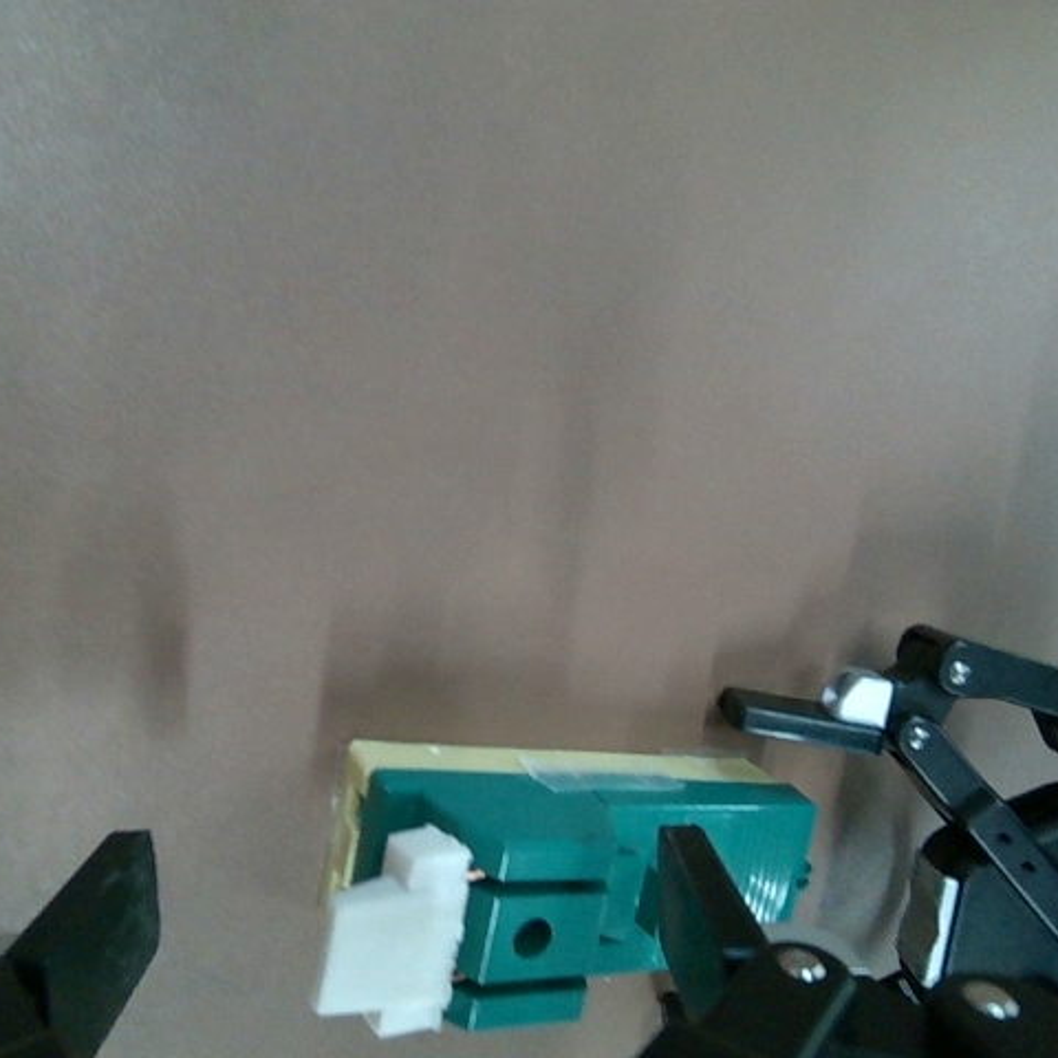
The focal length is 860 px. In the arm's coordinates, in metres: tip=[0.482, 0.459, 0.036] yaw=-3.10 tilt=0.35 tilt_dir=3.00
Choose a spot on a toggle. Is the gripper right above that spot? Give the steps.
Toggle: pixel (391, 929)
Where the gripper would land: (407, 842)
Error right in the picture ≈ -0.006 m
Error up in the picture ≈ -0.012 m
Picture right, in the arm's axes = (cos(yaw), sin(yaw)) = (cos(-3.10), sin(-3.10)) = (-0.999, -0.042)
Picture up, in the arm's axes = (-sin(yaw), cos(yaw)) = (0.042, -0.999)
Move = error right × picture right + error up × picture up = -0.006 × (-0.999, -0.042) + (-0.012) × (0.042, -0.999) = (0.005, 0.012) m
Target = tip + move = (0.482, 0.459) + (0.005, 0.012) = (0.487, 0.471) m
Length of the move = √(0.005² + 0.012²) = 0.013 m
Lined up (within 0.02 m)? 0.013 < 0.02, so yes
